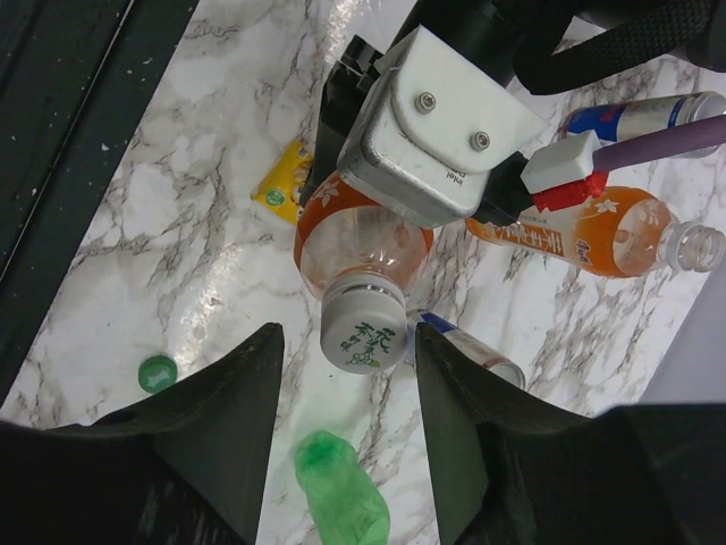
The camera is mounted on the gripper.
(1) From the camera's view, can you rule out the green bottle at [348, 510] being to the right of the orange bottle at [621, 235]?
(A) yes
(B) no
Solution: (A) yes
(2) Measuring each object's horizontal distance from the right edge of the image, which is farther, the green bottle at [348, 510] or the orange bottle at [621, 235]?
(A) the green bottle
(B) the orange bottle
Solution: (A) the green bottle
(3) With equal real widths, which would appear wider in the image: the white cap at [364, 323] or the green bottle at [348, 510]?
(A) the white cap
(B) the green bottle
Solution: (A) the white cap
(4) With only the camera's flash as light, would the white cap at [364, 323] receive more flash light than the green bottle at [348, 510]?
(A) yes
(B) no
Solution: (A) yes
